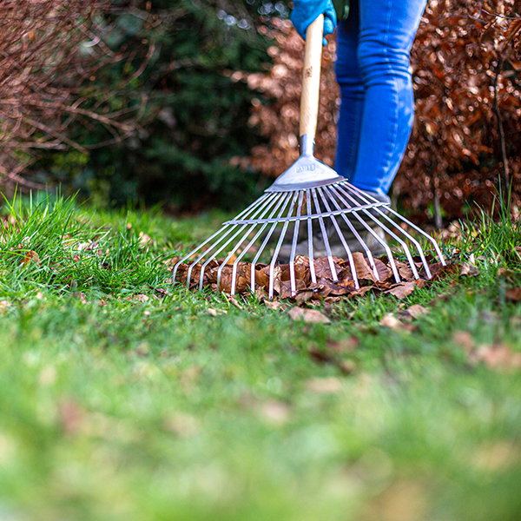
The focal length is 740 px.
Question: Say the depth of the pile of dry leaves. (in m) Round it. Digits only.
Answer: 1.3

Question: Say the depth of the metal tine near (279, 247). (in m) Round it. Digits only.
Answer: 1.3

Question: Say the depth of the fallen leaf near (308, 315). (in m) Round it. Digits only.
Answer: 1.1

Question: Say the depth of the wooden rake handle. (in m) Round it. Digits only.
Answer: 1.4

Question: Report the longest visible dimension of the pile of dry leaves. (in m) Round it. Digits only.
Answer: 0.5

